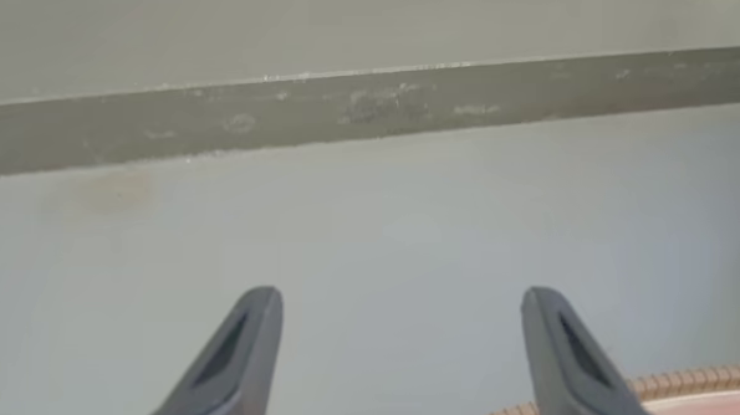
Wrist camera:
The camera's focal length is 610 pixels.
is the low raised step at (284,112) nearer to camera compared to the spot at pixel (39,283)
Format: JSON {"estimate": false}
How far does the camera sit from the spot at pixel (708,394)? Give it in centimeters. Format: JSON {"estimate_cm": 29.0}
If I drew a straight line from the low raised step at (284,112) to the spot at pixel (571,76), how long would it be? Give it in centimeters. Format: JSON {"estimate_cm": 26.6}
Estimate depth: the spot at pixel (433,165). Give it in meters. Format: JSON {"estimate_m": 0.564}
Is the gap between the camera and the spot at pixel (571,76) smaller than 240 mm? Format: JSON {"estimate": false}
